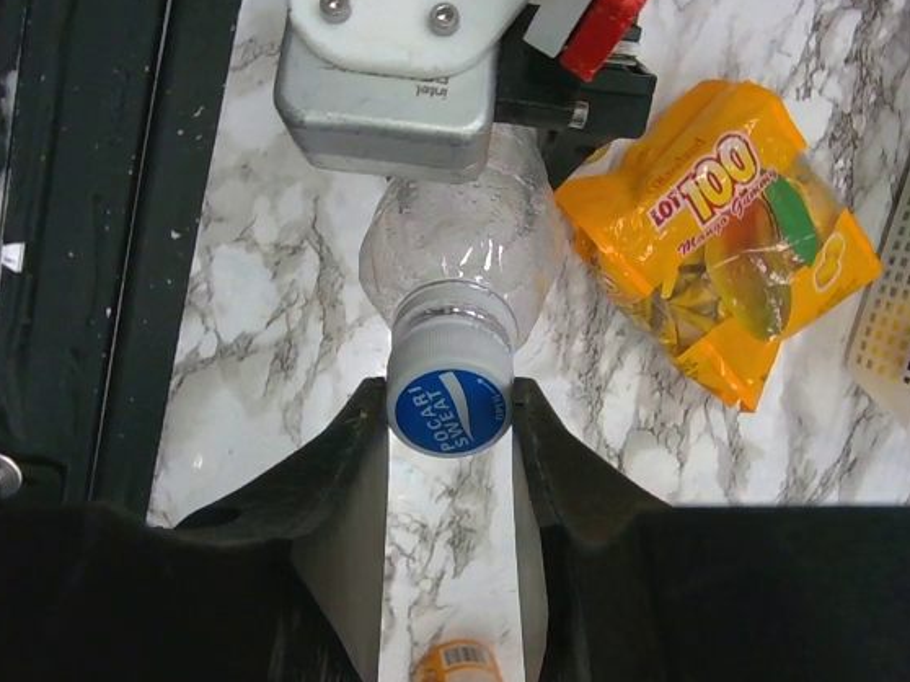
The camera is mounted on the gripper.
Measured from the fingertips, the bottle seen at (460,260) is 4.4 cm away.
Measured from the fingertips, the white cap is 1.7 cm away.
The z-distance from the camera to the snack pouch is 35.8 cm.
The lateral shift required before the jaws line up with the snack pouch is 13.8 cm right.
